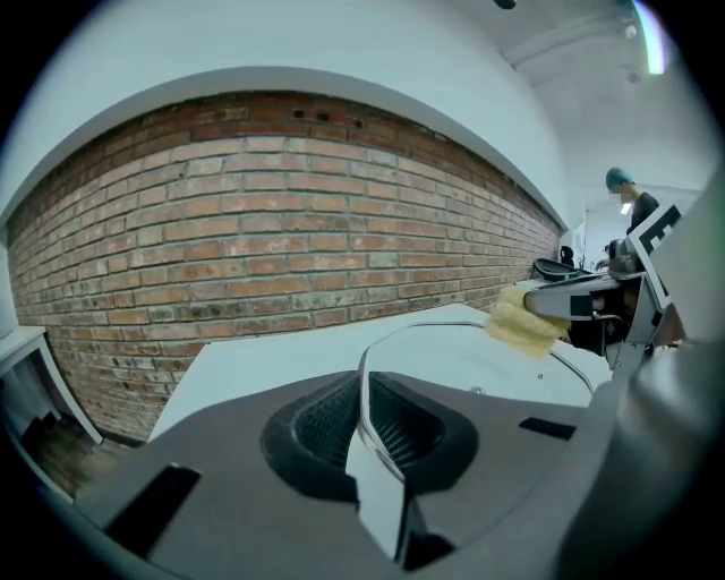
Of the surface at (x=259, y=375) and the surface at (x=426, y=229), which lies nearer to the camera?
Of the surface at (x=259, y=375) and the surface at (x=426, y=229), the lower depth value goes to the surface at (x=259, y=375).
In this picture, how far from the camera is the surface at (x=398, y=269) (inches)?
The distance between the lens and the surface at (x=398, y=269) is 23.5 inches.
How far back from the lens is the surface at (x=380, y=383) (inches)?
The surface at (x=380, y=383) has a depth from the camera of 3.6 inches.
Less than 1.2 inches between the lens and the surface at (x=330, y=421)?
no
